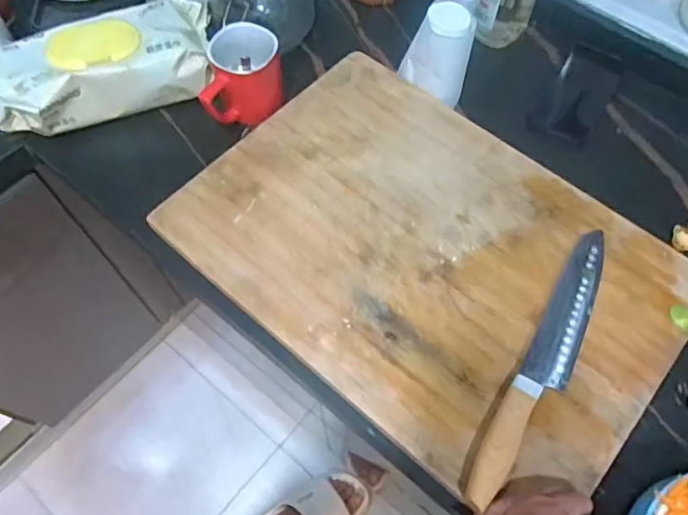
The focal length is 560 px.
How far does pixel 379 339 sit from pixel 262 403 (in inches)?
31.34

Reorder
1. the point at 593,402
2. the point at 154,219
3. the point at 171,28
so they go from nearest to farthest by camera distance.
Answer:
the point at 593,402
the point at 154,219
the point at 171,28

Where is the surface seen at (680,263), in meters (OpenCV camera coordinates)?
(0.346, 0.006, 0.567)

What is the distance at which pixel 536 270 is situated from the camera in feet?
1.853

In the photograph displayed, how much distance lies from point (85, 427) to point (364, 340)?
94.0 cm

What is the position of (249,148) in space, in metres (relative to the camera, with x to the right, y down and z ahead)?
(-0.105, -0.123, 0.634)

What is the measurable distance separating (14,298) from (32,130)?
967 mm

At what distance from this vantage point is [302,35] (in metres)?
0.727

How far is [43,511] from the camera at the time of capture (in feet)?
3.831

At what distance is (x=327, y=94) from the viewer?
67.0 cm

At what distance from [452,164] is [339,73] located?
0.186 m

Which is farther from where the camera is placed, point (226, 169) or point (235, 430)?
point (235, 430)

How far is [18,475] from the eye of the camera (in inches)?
45.79

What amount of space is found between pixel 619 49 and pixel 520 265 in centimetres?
34.9

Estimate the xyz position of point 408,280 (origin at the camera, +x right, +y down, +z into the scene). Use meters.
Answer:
(0.065, 0.023, 0.558)

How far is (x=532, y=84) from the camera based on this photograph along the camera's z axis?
781 mm

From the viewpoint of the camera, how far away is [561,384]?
50.2 centimetres

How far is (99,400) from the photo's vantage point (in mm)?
1232

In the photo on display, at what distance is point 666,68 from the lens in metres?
0.683

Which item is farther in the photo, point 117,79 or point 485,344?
point 117,79

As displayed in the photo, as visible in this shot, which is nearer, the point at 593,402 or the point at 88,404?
the point at 593,402

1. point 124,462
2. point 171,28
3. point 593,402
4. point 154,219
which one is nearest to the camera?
point 593,402

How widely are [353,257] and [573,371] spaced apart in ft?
0.777
